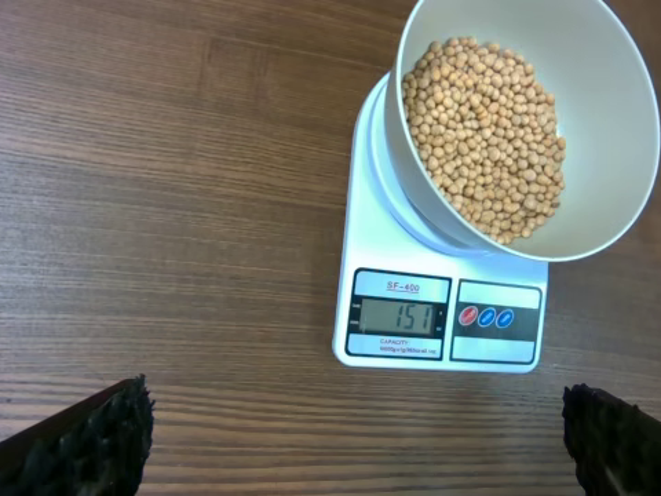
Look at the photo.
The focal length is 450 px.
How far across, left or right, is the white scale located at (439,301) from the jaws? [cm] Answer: 4.6 right
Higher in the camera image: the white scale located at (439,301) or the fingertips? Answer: The white scale located at (439,301).
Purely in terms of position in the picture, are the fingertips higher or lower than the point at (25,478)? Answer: Higher.
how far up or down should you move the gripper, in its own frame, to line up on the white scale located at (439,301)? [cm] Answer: 8.9 down
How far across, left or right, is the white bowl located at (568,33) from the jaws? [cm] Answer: 12.4 right
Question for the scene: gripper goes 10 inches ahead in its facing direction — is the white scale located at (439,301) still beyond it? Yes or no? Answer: No.
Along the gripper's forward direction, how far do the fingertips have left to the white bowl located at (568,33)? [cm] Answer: 23.7
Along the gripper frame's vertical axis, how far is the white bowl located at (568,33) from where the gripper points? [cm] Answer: 7.1 up
